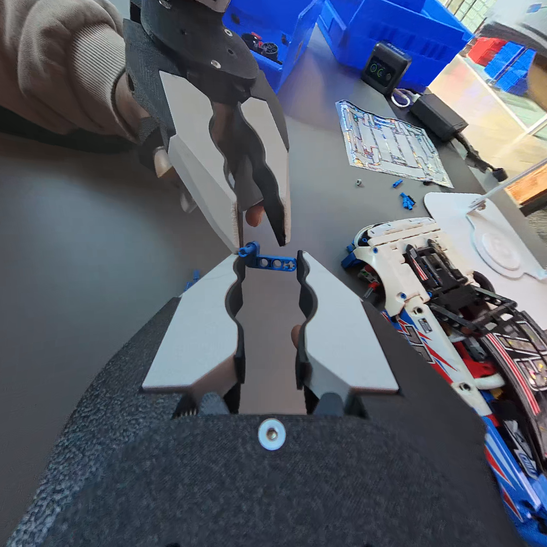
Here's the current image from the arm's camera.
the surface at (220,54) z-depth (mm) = 145
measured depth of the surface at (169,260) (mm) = 205
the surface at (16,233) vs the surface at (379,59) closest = surface at (16,233)
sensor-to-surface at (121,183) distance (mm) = 227
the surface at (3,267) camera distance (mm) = 169
